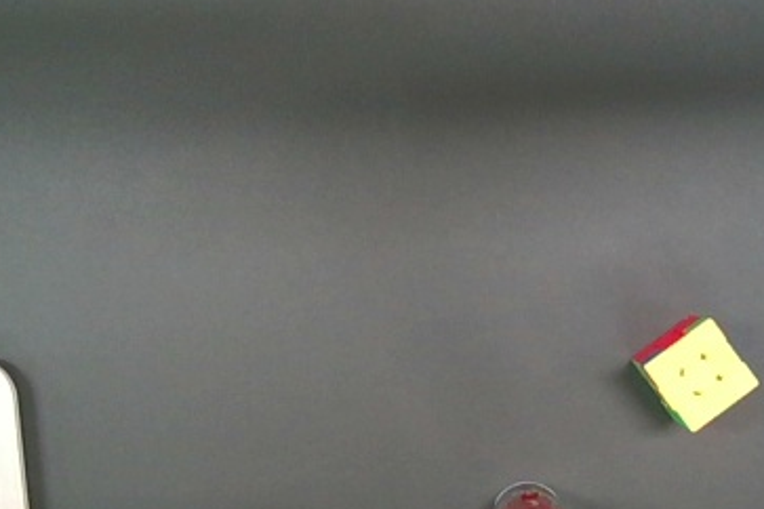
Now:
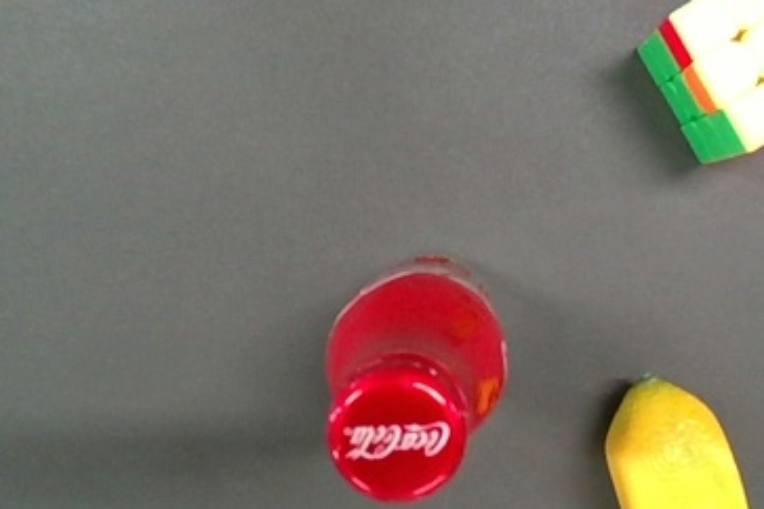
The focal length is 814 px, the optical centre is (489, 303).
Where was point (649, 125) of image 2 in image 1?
[641, 401]
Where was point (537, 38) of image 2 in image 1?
[574, 360]
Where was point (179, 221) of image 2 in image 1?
[384, 476]
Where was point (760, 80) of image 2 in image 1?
[695, 394]
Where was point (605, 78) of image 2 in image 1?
[613, 377]
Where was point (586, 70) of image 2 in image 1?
[603, 374]
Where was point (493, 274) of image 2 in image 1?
[560, 492]
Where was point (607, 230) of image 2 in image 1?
[623, 461]
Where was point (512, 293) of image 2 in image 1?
[572, 501]
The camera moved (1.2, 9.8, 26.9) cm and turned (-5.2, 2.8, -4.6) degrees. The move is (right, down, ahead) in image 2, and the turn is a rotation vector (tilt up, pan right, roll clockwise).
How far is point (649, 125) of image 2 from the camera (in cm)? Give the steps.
Same point in image 1: (641, 401)
Lens distortion: small
Corrected for the turn = (641, 401) rotated by (5.2, -2.8, 4.6) degrees = (594, 336)
Parallax in y = 336 - 125 = 211 px
Pixels from centre = 336 - 303 = 33 px
Depth = (focal length × move down - pixels from centre × move ahead) / parallax = (814 × 9.8 - 33 × 26.9) / 211 = (7977.2 - 887.7) / 211 = 7089.5 / 211 = 33.6 cm
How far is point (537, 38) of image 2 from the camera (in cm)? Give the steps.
Same point in image 1: (574, 360)
Lens distortion: small
Corrected for the turn = (574, 360) rotated by (5.2, -2.8, 4.6) degrees = (532, 291)
Parallax in y = 291 - 38 = 253 px
Pixels from centre = 291 - 303 = -12 px
Depth = (focal length × move down - pixels from centre × move ahead) / parallax = (814 × 9.8 - (-12) × 26.9) / 253 = (7977.2 - (-322.8)) / 253 = 8300 / 253 = 32.8 cm
